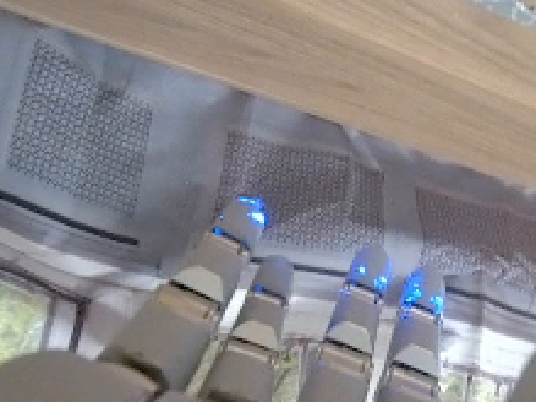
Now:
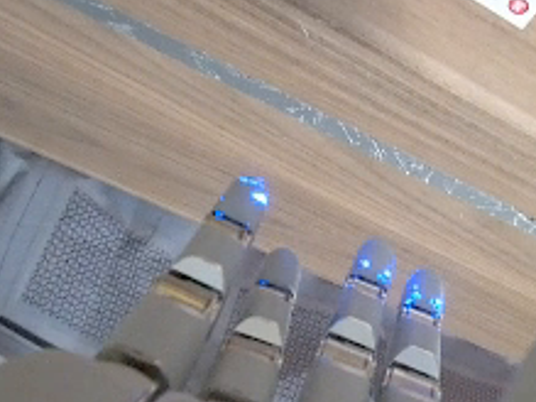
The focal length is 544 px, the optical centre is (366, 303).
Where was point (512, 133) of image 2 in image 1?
out of view
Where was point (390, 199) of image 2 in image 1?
[379, 6]
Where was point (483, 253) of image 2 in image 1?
[479, 59]
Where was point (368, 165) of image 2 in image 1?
out of view
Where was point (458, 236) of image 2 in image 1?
[453, 41]
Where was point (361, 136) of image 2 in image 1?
out of view
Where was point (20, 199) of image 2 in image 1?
out of view
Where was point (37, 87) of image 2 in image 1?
out of view
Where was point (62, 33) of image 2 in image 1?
out of view
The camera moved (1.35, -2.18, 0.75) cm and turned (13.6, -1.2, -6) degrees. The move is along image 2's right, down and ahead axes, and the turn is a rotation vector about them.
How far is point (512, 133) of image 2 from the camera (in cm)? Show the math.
In image 1: out of view, so can't triangulate
Estimated depth: about 28.3 cm
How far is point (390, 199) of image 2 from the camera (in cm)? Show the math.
In image 1: (379, 6)
Lens distortion: small, but non-square pixels can throw off triangulation
Estimated depth: about 38.2 cm
